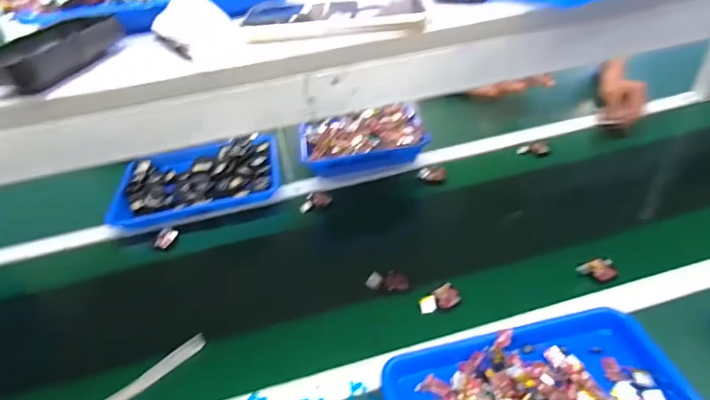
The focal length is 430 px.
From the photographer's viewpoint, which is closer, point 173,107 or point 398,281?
point 173,107

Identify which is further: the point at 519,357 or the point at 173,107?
the point at 519,357

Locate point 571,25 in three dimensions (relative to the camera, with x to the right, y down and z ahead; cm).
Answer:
(17.7, -14.2, 34.8)

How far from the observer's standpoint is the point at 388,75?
0.337m

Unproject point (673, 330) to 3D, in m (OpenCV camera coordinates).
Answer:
(0.456, 0.187, 0.610)

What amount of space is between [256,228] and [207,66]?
50.9cm

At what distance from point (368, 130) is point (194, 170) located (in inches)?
15.23

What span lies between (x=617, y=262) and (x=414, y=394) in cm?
37.5

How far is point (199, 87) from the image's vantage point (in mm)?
314

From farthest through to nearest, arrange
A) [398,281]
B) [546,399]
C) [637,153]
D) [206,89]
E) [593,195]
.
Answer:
1. [593,195]
2. [637,153]
3. [398,281]
4. [546,399]
5. [206,89]

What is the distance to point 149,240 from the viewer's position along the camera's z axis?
0.782m

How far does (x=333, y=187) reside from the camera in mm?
841

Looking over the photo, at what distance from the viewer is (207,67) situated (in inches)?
12.18

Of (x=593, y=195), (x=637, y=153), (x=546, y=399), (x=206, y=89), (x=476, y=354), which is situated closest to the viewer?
(x=206, y=89)

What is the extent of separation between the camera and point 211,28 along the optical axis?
348 mm

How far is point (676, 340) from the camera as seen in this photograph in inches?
23.71

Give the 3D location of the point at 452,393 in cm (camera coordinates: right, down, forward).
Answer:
(11.6, 23.0, 50.6)

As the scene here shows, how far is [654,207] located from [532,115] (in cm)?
38.9

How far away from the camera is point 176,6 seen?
0.341m

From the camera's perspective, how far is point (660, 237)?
0.641 meters

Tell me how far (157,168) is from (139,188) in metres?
0.074

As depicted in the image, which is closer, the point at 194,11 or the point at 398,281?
the point at 194,11

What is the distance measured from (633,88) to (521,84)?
21.7 cm
